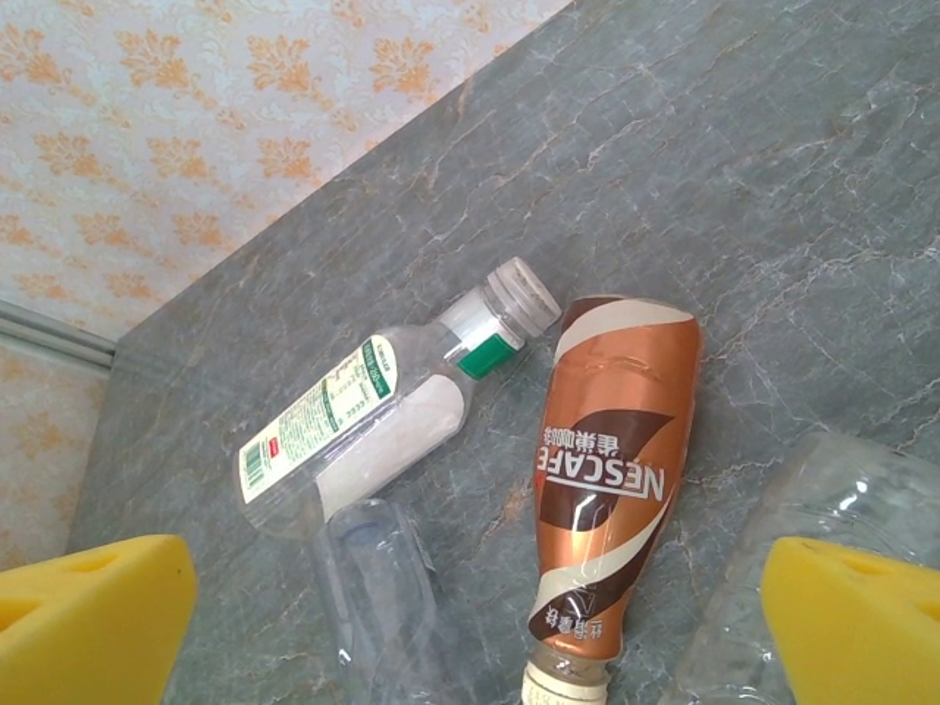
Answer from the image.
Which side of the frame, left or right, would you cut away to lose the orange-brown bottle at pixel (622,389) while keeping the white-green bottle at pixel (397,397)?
right

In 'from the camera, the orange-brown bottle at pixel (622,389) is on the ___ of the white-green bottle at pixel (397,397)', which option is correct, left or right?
right

